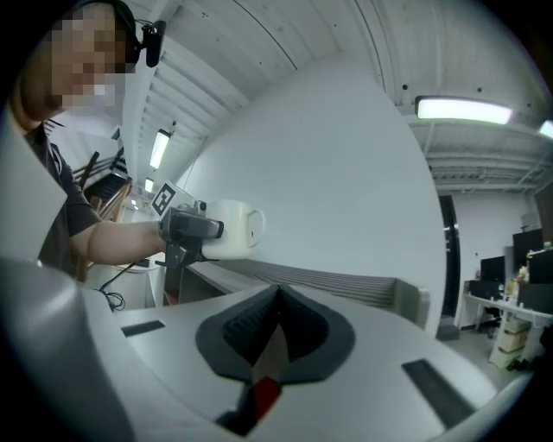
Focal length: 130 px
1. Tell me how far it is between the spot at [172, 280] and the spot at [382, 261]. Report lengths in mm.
858mm.
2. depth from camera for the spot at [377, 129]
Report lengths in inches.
10.7in.
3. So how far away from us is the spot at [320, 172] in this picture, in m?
0.358m.
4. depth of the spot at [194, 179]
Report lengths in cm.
121.5cm.
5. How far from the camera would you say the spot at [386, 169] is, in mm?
243mm.
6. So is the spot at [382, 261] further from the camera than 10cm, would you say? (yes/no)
Yes.
